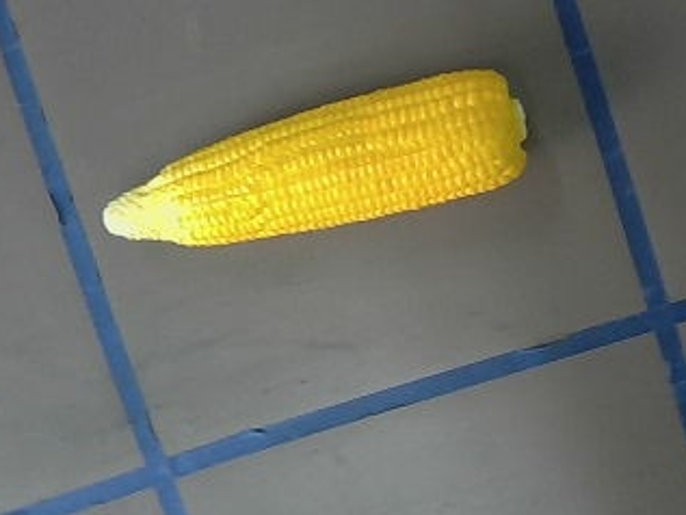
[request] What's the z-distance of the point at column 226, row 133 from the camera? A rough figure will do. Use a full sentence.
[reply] The range from the camera to the point at column 226, row 133 is 0.46 m.
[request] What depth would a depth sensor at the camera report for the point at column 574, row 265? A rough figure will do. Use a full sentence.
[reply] The estimated depth of the point at column 574, row 265 from the camera is 0.44 m.
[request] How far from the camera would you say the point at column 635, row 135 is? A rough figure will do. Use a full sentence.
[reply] By my estimate, the point at column 635, row 135 is 0.43 m from the camera.
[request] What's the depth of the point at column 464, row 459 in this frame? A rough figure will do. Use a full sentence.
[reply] From the lens, the point at column 464, row 459 is about 0.45 m away.
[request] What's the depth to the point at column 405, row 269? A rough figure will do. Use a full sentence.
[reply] The z-distance from the camera to the point at column 405, row 269 is 0.45 m.
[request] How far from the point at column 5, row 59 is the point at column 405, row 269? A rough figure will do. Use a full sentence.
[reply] The 3D distance between the point at column 405, row 269 and the point at column 5, row 59 comes to 0.20 m.
